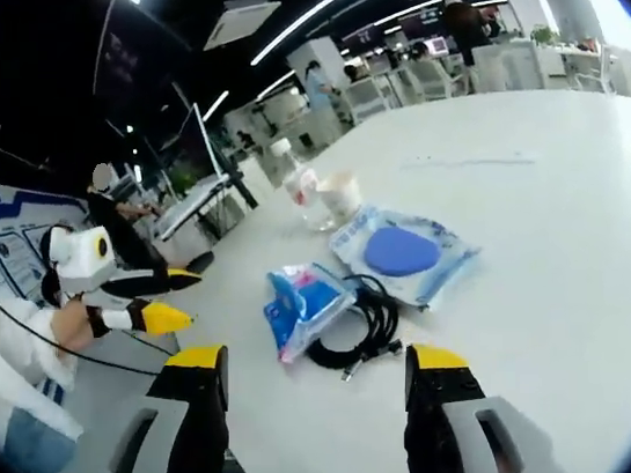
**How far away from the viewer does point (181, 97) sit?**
Depth: 65.9 cm.

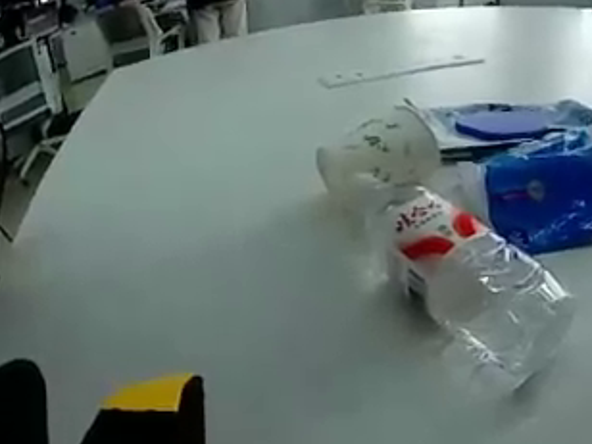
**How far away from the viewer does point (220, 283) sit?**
Depth: 29.0 cm.

